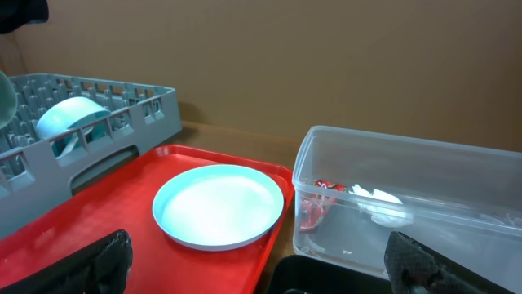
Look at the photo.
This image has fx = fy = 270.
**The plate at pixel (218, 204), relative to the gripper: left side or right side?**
My answer: left.

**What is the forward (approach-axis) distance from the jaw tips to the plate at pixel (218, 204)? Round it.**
10 in forward.

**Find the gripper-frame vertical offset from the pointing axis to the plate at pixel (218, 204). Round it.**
Move 7 in down.

